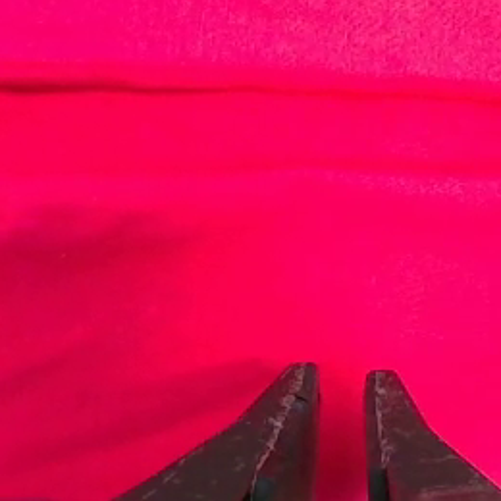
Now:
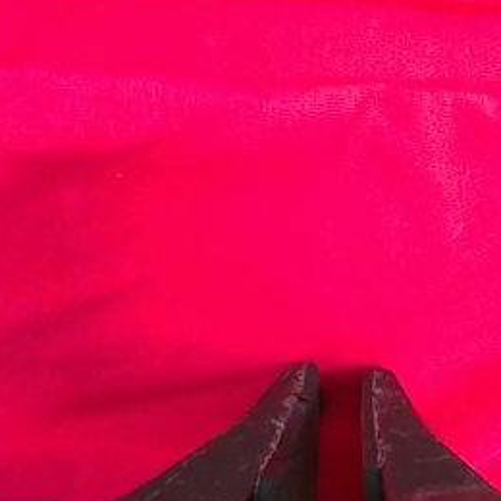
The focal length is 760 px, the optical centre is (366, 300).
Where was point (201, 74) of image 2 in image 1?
[137, 166]
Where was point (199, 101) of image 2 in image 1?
[134, 192]
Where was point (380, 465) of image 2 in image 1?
on the gripper
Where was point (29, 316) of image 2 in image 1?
out of view
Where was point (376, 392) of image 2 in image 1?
on the gripper
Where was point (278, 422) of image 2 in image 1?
on the gripper
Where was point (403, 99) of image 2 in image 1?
[316, 182]
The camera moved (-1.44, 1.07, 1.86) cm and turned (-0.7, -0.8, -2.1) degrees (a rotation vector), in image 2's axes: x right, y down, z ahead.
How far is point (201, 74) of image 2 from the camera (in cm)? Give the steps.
In image 1: (137, 166)
Lens distortion: small
Without the rotation = (137, 166) rotated by (0.7, 0.8, 2.1) degrees = (153, 149)
Disparity in y = 149 - 74 = 75 px
Pixels from centre = 149 - 300 = -151 px
Depth = (focal length · move down - pixels from centre · move ahead) / disparity = (760 · 1.07 - (-151) · 1.86) / 75 = (813.2 - (-280.86)) / 75 = 1094.06 / 75 = 14.6 cm
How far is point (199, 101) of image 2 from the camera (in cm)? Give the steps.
In image 1: (134, 192)
Lens distortion: small
Without the rotation = (134, 192) rotated by (0.7, 0.8, 2.1) degrees = (149, 175)
Disparity in y = 175 - 101 = 74 px
Pixels from centre = 175 - 300 = -125 px
Depth = (focal length · move down - pixels from centre · move ahead) / disparity = (760 · 1.07 - (-125) · 1.86) / 74 = (813.2 - (-232.5)) / 74 = 1045.7 / 74 = 14.1 cm
